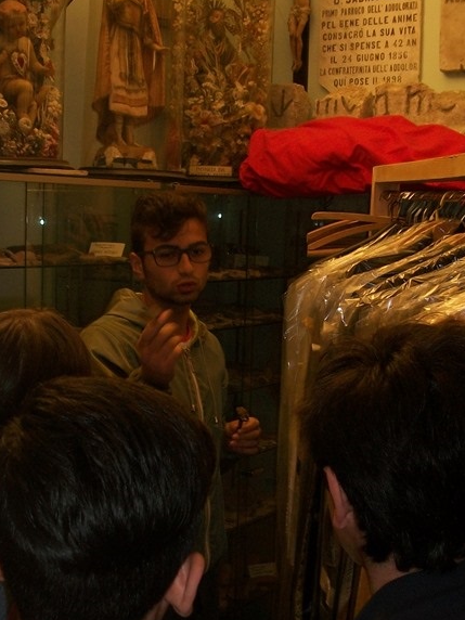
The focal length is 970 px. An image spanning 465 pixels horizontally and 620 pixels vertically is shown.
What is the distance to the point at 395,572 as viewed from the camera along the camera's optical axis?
1.16m

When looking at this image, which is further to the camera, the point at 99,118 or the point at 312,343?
the point at 99,118

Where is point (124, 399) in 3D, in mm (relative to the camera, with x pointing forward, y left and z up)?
(983, 111, -91)

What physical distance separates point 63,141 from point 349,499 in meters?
2.55

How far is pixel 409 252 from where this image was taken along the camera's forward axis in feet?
6.99

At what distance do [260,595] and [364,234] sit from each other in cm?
156

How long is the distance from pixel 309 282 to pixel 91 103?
5.15 ft

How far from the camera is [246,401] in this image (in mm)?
3620

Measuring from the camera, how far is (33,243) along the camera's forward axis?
2.80 m

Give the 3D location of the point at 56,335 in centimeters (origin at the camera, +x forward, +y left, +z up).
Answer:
(160, 29, -4)

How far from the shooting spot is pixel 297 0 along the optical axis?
423cm

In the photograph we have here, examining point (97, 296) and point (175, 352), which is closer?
point (175, 352)

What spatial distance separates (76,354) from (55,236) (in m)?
1.32

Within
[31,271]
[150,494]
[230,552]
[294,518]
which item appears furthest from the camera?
[230,552]

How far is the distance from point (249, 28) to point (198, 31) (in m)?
0.21

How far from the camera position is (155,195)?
8.98 ft

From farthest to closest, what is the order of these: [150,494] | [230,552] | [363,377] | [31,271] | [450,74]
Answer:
[450,74]
[230,552]
[31,271]
[363,377]
[150,494]

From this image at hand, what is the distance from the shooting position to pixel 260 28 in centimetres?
364

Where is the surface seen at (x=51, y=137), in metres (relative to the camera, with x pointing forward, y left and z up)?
(2.92, 0.54, 0.52)

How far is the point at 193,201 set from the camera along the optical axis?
2758 mm

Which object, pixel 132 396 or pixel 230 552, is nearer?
pixel 132 396

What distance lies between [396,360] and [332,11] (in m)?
3.29

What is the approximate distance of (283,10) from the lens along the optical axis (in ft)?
14.4
